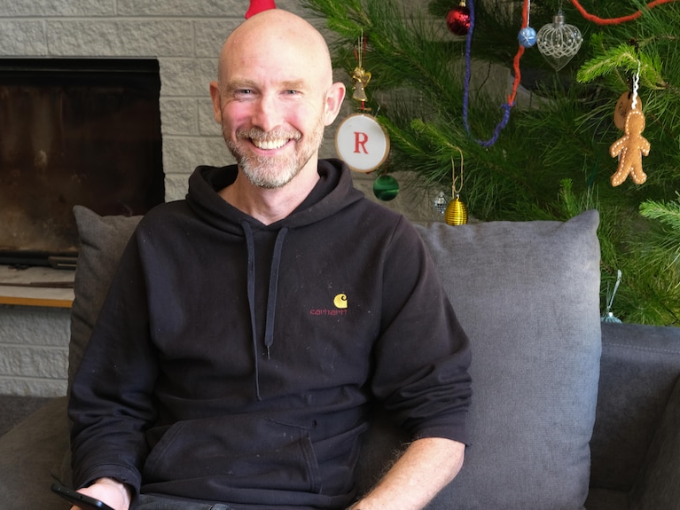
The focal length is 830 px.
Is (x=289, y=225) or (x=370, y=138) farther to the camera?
(x=370, y=138)

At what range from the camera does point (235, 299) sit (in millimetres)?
1276

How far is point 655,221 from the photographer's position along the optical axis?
1547mm

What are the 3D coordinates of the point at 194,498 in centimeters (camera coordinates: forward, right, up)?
(119, -21, -35)

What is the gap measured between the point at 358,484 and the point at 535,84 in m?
0.94

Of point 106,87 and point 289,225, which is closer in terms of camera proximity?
point 289,225

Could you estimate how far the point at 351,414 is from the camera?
1282 millimetres

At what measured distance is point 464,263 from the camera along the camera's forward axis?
4.37 ft

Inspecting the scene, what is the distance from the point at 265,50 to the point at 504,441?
27.3 inches

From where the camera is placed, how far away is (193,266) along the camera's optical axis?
1305 mm

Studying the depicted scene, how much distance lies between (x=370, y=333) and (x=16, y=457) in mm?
600

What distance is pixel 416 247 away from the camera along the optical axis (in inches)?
50.5

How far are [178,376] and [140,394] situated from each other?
3.2 inches

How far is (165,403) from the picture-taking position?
1.31 metres

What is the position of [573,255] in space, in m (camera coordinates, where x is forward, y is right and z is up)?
(1.32, 0.37, 0.00)

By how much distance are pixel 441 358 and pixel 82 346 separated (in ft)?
1.98

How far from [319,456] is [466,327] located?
11.8 inches

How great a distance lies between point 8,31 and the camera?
241 centimetres

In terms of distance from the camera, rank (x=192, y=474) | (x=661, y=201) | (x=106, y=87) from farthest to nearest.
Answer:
(x=106, y=87) → (x=661, y=201) → (x=192, y=474)

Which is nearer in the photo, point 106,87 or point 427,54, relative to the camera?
point 427,54

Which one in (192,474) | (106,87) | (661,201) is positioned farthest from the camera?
(106,87)

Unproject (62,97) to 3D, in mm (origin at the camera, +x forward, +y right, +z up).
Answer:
(2555, -856, 487)

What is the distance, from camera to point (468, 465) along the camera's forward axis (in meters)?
1.25
